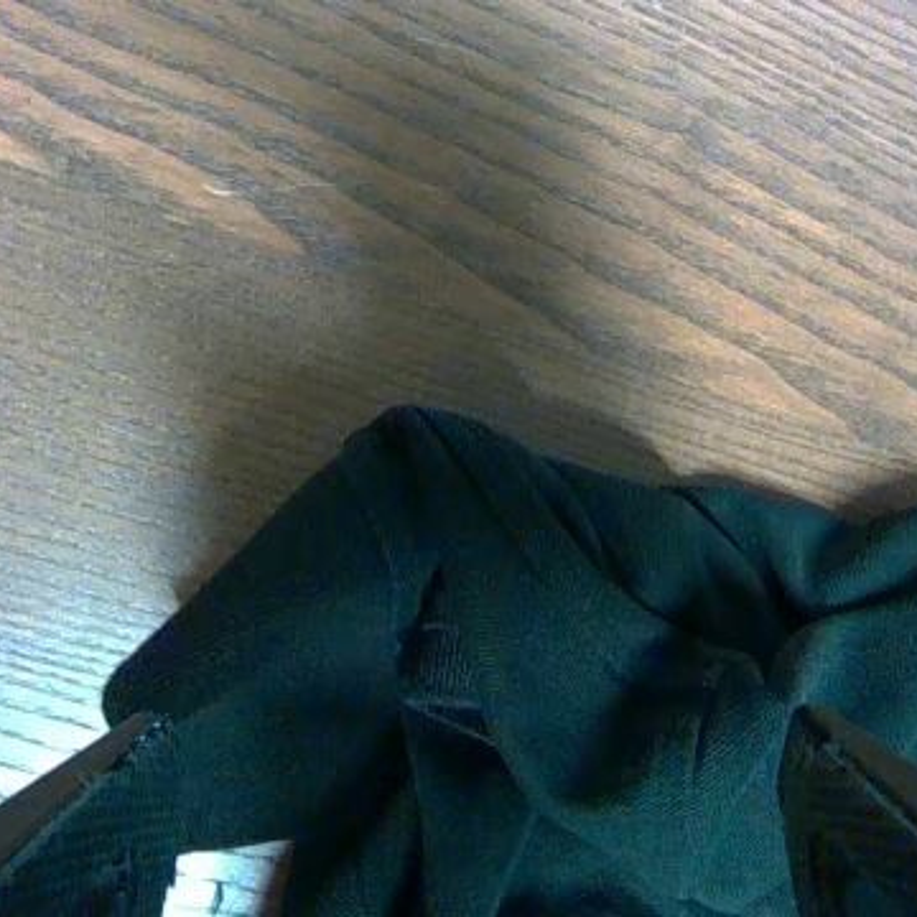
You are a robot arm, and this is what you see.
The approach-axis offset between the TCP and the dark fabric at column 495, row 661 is 3.0 inches.
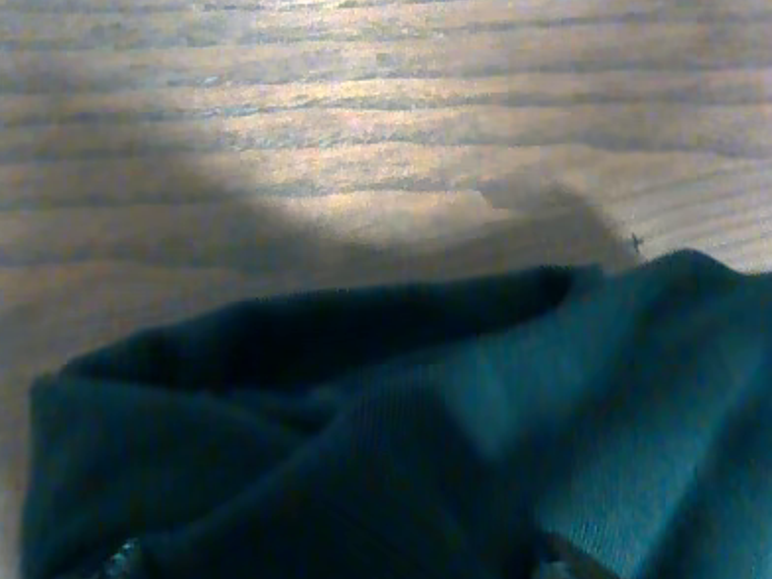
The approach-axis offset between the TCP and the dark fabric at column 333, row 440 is 0.7 inches.
